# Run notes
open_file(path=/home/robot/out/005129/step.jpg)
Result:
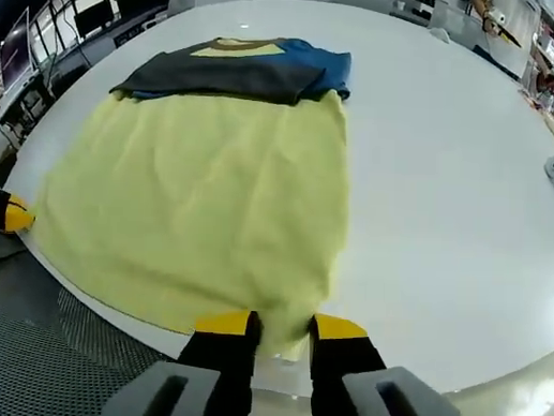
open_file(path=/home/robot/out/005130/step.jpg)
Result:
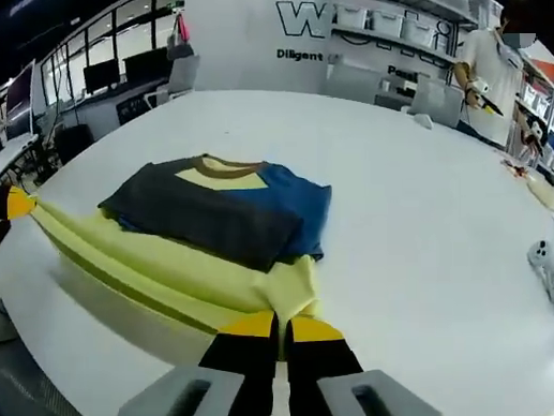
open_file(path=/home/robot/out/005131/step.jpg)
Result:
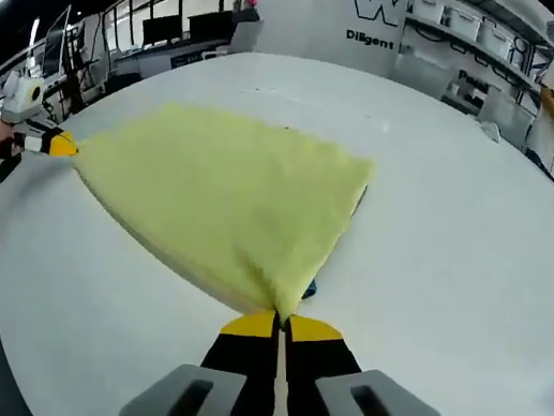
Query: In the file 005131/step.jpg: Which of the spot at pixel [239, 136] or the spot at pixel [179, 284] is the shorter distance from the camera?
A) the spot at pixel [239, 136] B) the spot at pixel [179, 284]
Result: B
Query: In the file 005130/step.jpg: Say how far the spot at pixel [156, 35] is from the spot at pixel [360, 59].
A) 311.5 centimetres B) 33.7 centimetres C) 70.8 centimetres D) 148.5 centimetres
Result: A
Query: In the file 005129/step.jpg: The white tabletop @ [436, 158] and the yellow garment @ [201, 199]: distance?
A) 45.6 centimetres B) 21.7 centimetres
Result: B
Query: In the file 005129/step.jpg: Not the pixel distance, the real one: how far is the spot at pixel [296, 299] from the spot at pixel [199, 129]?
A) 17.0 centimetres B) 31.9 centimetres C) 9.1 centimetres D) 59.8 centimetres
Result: A
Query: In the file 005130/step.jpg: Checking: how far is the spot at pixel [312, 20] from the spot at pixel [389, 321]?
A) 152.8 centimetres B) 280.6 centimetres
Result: B
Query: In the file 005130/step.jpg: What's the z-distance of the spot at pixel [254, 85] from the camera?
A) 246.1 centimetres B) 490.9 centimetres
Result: A
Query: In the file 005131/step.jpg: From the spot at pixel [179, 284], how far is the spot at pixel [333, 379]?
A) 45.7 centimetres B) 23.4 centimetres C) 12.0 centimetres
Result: C
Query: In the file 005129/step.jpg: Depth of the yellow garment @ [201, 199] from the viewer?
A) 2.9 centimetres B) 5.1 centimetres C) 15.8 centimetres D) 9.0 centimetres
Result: C
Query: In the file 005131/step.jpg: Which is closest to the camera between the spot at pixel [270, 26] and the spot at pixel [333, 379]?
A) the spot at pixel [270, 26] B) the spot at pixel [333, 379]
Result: B
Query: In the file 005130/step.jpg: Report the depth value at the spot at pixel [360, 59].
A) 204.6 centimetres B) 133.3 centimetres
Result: A
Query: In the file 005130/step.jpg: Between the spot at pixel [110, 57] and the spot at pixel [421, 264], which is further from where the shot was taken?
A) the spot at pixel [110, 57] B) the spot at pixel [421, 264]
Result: A
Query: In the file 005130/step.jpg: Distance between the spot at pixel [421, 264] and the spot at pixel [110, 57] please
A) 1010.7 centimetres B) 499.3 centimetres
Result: B
